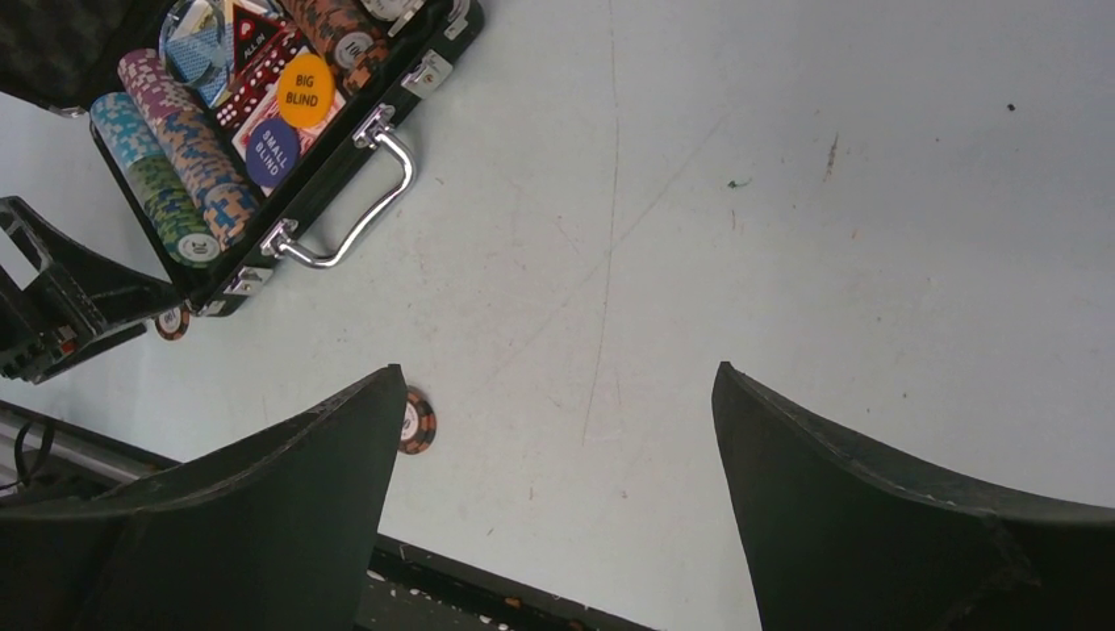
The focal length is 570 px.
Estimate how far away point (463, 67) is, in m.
0.363
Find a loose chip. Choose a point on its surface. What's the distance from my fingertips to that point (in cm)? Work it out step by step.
Where the fingertips would meet: pixel (556, 380), depth ≈ 14.9 cm
Loose chip: pixel (418, 422), depth ≈ 36.8 cm
Forward = object depth - fingertip depth = 36.8 - 14.9 = 21.9 cm
Right of the fingertips ≈ -9.2 cm
Down from the fingertips ≈ 5.3 cm
Straight-line distance = √(forward² + right² + down²) = √(21.9² + (-9.2)² + 5.3²) = 24.3 cm
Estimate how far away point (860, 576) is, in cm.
7.7
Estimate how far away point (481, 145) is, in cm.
35.8
